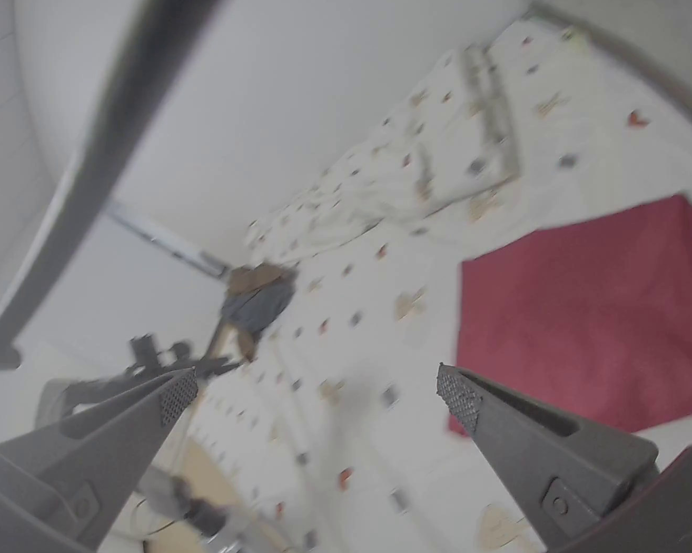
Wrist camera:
Please report the distance between the lens and the spot at pixel <345, 259>. No need to be exact.
88 cm
Please report the distance between the lens and the spot at pixel <213, 429>. No need to be exact.
107 cm
Please report the distance between the lens and the spot at pixel <397, 409>. No need to be exact.
46 cm
Please report the distance between the lens and the spot at pixel <132, 258>. No need to be exact.
310 cm
